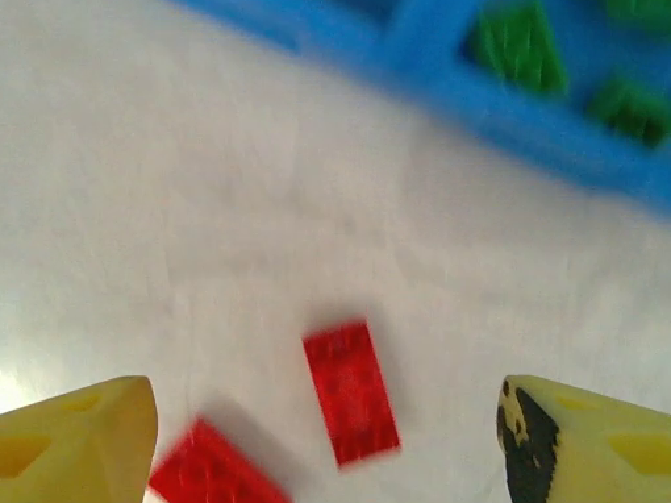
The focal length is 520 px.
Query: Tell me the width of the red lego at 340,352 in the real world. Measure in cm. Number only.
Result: 3.0
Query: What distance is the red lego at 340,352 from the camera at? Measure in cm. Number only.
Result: 23.6
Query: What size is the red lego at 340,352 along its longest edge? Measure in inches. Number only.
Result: 2.4
